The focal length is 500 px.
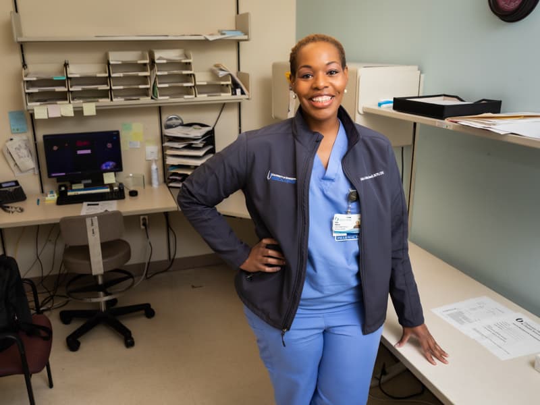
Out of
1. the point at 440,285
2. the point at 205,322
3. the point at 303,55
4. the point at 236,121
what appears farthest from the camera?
the point at 236,121

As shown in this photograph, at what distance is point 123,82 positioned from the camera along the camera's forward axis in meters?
3.45

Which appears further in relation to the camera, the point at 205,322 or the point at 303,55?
the point at 205,322

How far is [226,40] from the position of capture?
363 cm

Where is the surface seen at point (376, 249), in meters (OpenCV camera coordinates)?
(0.32, 0.14, 1.47)

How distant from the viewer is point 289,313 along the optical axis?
1.45 meters

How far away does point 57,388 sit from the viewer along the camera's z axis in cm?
266

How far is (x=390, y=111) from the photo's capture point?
2.17 m

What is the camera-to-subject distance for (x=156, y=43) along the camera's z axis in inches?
139

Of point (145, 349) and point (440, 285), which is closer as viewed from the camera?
point (440, 285)

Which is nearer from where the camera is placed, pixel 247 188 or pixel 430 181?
pixel 247 188

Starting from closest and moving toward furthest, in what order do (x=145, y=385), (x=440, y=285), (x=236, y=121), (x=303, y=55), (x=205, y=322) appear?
(x=303, y=55)
(x=440, y=285)
(x=145, y=385)
(x=205, y=322)
(x=236, y=121)

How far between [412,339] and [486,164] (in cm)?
85

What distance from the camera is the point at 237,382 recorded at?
106 inches

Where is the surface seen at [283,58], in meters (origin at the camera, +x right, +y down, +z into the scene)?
(0.10, -1.12, 3.86)

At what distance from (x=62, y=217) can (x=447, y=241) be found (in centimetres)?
219

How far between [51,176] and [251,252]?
230cm

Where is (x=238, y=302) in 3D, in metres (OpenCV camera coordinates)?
(-0.22, 0.71, 3.56)

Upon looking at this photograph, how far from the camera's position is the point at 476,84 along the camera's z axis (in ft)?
6.91

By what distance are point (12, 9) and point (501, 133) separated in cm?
308

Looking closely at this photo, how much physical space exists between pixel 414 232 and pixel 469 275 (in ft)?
1.40

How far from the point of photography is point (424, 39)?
240 centimetres

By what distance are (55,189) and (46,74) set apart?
2.67 feet
